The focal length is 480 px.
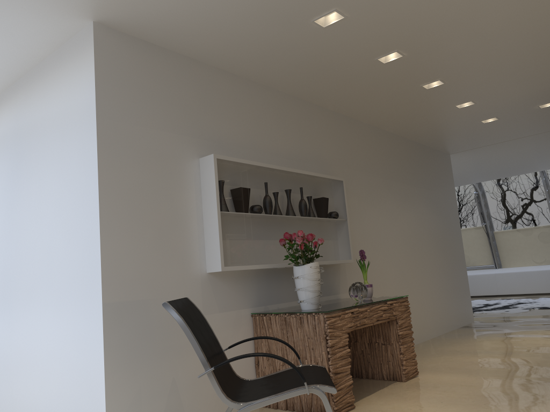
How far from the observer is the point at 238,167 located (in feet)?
13.0

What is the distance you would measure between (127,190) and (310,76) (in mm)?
2181

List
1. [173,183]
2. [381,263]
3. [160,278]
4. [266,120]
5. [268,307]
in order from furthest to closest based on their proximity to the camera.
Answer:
[381,263] > [266,120] > [268,307] > [173,183] > [160,278]

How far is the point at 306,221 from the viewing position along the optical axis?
14.9 feet

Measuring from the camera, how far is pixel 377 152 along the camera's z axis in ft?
20.6

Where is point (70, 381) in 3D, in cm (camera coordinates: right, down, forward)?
(-139, 119, 323)

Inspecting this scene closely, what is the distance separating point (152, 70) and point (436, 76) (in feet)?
9.36

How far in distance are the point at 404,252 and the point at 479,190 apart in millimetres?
7594

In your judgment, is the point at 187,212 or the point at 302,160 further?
the point at 302,160

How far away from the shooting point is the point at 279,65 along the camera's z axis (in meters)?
4.26

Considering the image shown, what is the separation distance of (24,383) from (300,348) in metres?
2.16

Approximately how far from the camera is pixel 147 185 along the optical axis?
3436 mm

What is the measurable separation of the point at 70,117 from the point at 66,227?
2.63ft

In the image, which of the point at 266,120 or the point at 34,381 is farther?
the point at 266,120

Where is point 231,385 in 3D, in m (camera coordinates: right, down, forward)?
(-0.26, 1.06, 2.82)

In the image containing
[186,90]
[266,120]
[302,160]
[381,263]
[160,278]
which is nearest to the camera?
[160,278]

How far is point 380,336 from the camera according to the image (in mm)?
4460

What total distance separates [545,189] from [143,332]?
11448 millimetres

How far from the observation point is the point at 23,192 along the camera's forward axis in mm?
3902

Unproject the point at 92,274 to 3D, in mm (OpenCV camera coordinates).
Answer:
(-1200, 453, 3126)

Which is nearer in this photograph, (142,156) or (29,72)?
(142,156)

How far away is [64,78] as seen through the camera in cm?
354

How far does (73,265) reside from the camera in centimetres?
330
